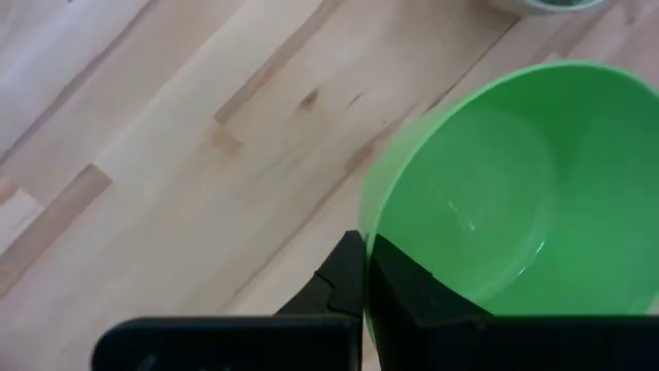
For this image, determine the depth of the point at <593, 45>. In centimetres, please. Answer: around 31.7 cm
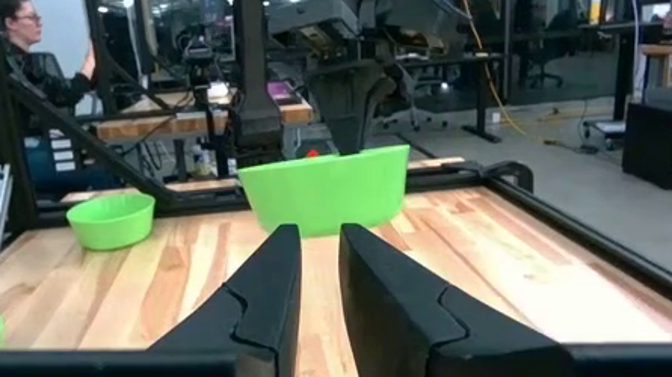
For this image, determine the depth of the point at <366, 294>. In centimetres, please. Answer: around 8.5 cm
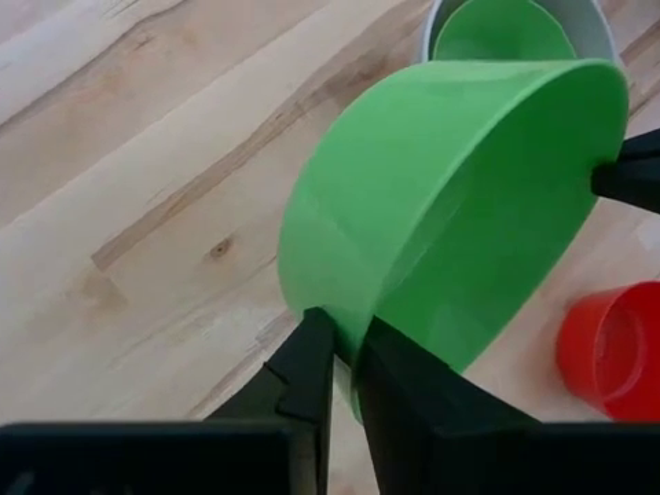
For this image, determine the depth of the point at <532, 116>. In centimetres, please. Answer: around 14.8 cm
